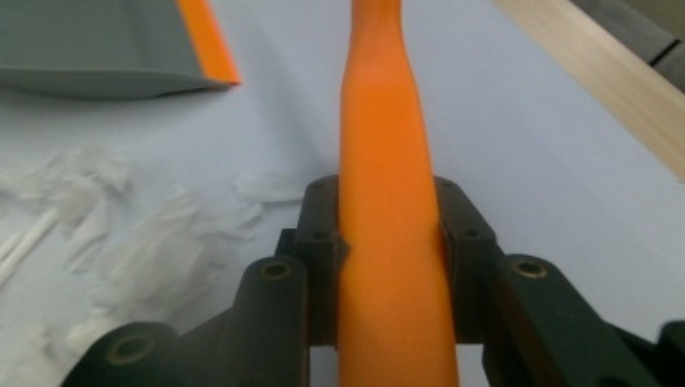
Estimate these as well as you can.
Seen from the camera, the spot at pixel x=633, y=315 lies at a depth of 15.5 centimetres.
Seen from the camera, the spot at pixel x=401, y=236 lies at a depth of 8.1 centimetres.
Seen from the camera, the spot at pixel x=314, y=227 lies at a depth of 8.3 centimetres.
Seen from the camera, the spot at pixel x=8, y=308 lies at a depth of 12.9 centimetres.
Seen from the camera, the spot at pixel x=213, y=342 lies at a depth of 6.3 centimetres.
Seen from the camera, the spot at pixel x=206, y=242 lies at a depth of 14.9 centimetres.
